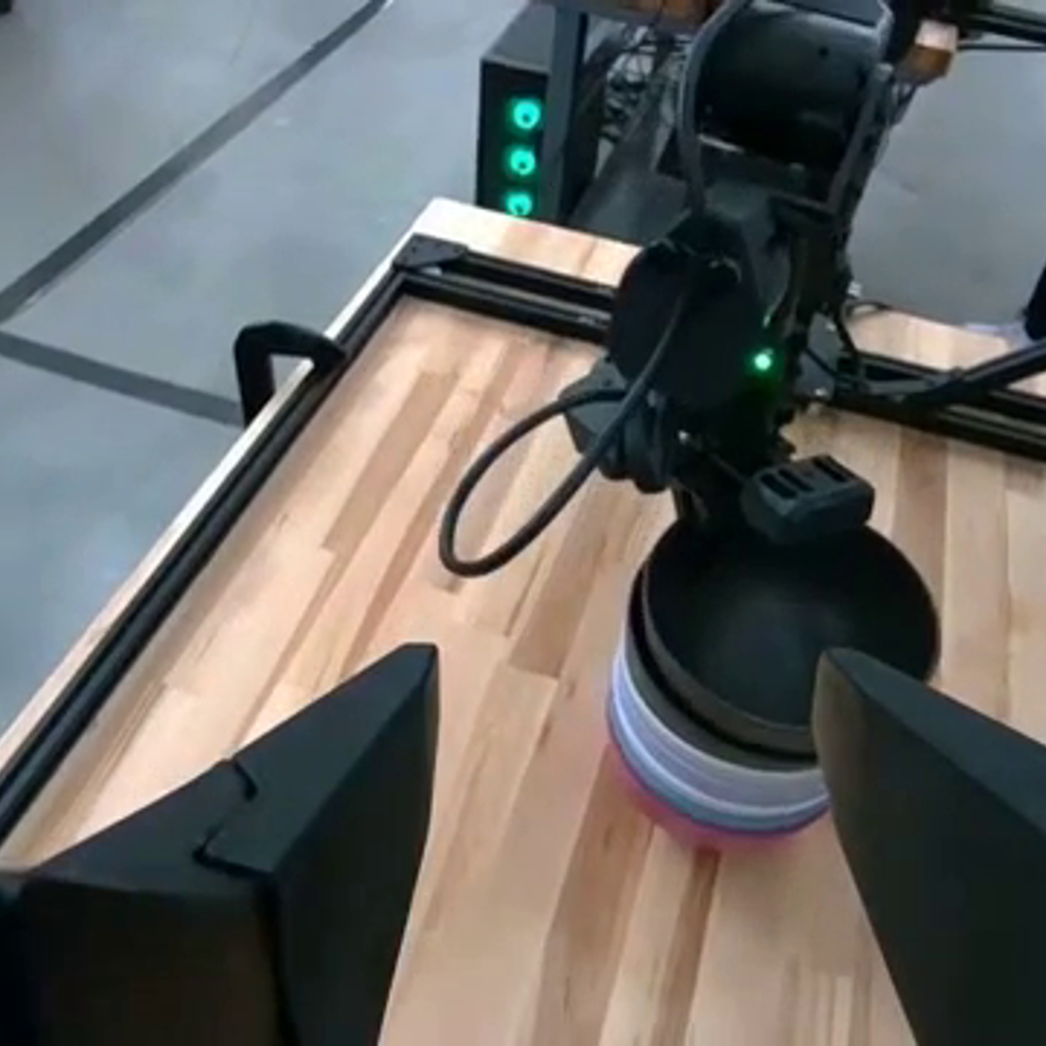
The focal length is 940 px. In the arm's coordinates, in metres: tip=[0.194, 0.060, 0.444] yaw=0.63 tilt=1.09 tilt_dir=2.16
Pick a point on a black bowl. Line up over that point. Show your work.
Black bowl: at (785, 623)
Where the gripper would land: below the picture
Offset right in the picture: about 0.126 m
Offset up in the picture: about 0.227 m
Picture right, in the arm's axes = (cos(yaw), sin(yaw)) = (cos(0.63), sin(0.63)) = (0.808, 0.589)
Picture up, in the arm's axes = (-sin(yaw), cos(yaw)) = (-0.589, 0.808)
Move = offset right * picture right + offset up * picture up = 0.126 * (0.808, 0.589) + 0.227 * (-0.589, 0.808) = (-0.032, 0.258) m
New position = tip + move = (0.194, 0.060) + (-0.032, 0.258) = (0.162, 0.318) m
Length of the move = sqrt((-0.032)^2 + 0.258^2) = 0.260 m
Lined up to begin with (within 0.02 m)? 0.260 >= 0.02, so no
